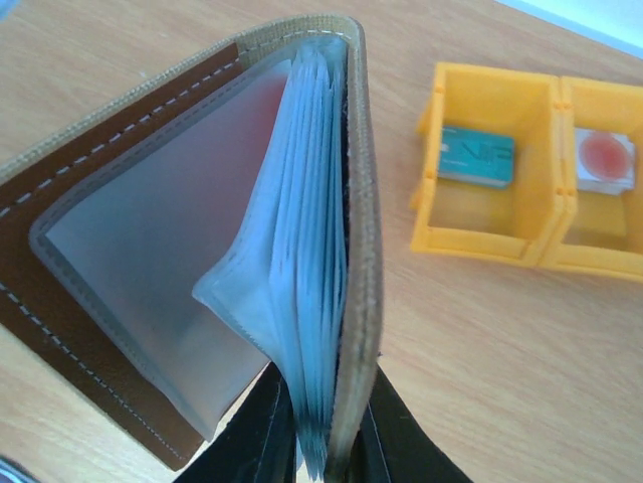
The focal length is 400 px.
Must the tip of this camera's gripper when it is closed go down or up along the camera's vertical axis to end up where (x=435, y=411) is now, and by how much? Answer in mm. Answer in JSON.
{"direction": "down", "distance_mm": 125}

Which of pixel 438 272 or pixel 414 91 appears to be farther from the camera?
pixel 414 91

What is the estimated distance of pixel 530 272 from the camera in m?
0.40

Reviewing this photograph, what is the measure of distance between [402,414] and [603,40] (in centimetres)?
61.2

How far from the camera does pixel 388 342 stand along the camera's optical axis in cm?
37.9

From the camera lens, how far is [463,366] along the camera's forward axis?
0.37m

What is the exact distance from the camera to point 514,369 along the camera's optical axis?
0.37 m

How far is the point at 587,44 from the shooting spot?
19.07 inches

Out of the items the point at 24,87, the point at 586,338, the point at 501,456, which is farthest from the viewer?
the point at 24,87

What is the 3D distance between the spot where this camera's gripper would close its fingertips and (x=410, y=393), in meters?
0.30

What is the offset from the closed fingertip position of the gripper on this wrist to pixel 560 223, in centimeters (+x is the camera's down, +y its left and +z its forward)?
(-4.7, -21.1, 24.7)

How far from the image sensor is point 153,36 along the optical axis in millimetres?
479

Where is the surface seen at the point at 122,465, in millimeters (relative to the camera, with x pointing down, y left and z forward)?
(201, 174, 346)

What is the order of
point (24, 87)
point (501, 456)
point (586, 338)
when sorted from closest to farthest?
1. point (501, 456)
2. point (586, 338)
3. point (24, 87)

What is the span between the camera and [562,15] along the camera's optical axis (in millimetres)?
499

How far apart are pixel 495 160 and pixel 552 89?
81 mm

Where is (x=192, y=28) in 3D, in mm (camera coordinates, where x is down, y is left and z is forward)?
(-259, 156, 483)

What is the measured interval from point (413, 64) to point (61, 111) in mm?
413

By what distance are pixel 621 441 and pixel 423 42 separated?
46.6cm

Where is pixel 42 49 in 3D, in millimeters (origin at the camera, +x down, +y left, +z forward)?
(-228, 333, 472)

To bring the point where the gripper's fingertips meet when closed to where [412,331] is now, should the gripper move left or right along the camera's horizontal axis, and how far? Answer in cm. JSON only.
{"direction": "right", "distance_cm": 9.0}

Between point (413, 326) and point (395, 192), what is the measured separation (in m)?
0.14

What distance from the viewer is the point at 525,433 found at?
35.7 cm

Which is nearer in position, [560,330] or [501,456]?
[501,456]

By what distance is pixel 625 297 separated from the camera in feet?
1.29

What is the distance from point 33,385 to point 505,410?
0.44 metres

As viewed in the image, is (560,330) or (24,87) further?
(24,87)
